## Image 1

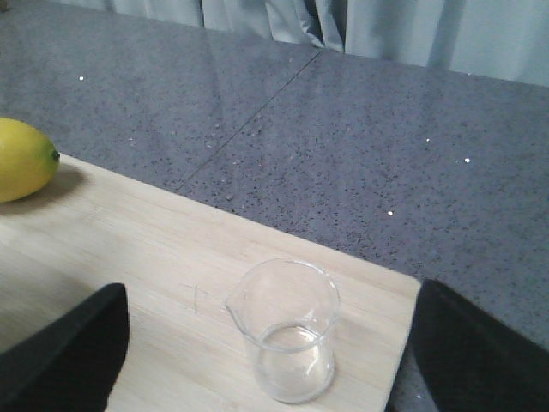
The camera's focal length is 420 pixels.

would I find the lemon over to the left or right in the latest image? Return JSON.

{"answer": "left"}

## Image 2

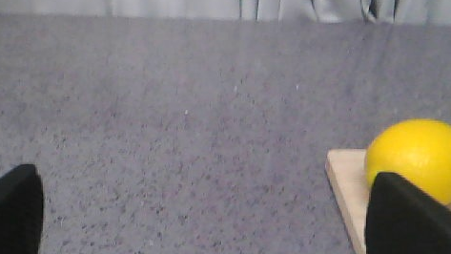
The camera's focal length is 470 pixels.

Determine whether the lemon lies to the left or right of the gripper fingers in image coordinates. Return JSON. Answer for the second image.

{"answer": "right"}

